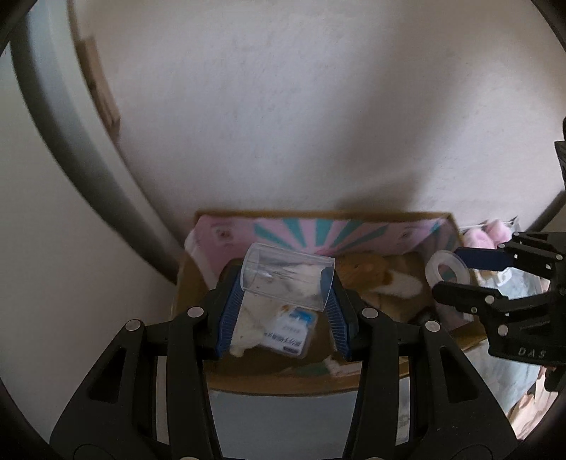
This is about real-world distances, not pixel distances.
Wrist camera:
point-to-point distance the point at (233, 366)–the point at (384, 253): 26.4 cm
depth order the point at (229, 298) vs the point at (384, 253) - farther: the point at (384, 253)
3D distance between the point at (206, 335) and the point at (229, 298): 2.2 cm
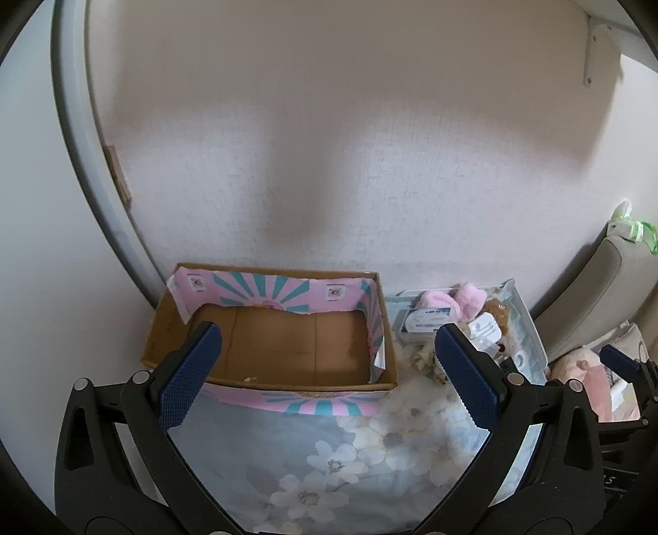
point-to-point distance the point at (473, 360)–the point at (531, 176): 37.2 cm
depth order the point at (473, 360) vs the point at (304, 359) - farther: the point at (304, 359)
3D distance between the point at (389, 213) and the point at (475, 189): 13.5 cm
